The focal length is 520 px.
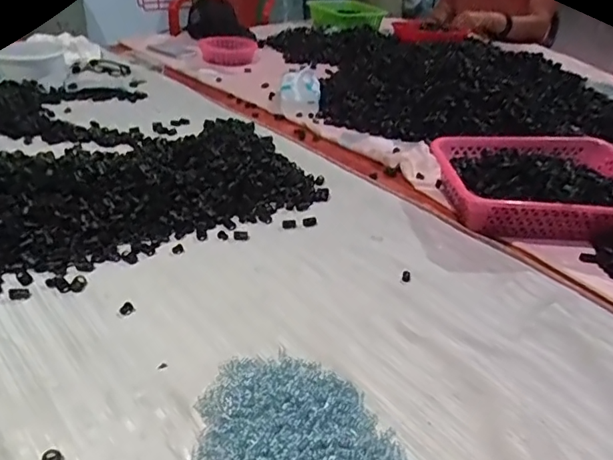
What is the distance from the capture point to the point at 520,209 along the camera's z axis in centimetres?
72.7

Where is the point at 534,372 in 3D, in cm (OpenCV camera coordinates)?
(23.9, 14.9, 54.7)

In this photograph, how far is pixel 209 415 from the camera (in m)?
0.46

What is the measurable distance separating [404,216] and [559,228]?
0.745ft

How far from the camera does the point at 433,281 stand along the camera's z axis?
667 millimetres

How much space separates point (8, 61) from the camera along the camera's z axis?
1.14 m

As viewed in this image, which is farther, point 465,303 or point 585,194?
point 585,194

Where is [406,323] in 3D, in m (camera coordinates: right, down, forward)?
(0.113, 0.105, 0.590)

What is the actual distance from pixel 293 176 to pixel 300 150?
182mm

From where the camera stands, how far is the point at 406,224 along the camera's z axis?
0.78 meters

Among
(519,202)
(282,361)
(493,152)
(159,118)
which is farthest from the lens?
(159,118)

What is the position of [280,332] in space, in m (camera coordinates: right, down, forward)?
(-0.028, 0.109, 0.558)

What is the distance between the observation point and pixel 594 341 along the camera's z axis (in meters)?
0.59

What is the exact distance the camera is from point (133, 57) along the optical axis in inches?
52.69

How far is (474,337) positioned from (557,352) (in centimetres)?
9.1

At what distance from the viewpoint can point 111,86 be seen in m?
1.19

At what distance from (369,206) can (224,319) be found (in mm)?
332

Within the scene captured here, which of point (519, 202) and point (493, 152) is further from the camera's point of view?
point (493, 152)

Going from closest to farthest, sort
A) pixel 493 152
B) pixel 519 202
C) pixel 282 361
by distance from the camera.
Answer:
pixel 282 361
pixel 519 202
pixel 493 152

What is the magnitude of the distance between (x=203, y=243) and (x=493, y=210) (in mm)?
399

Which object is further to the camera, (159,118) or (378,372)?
(159,118)

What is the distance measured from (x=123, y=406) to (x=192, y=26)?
1.38m

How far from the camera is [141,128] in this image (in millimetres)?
1009
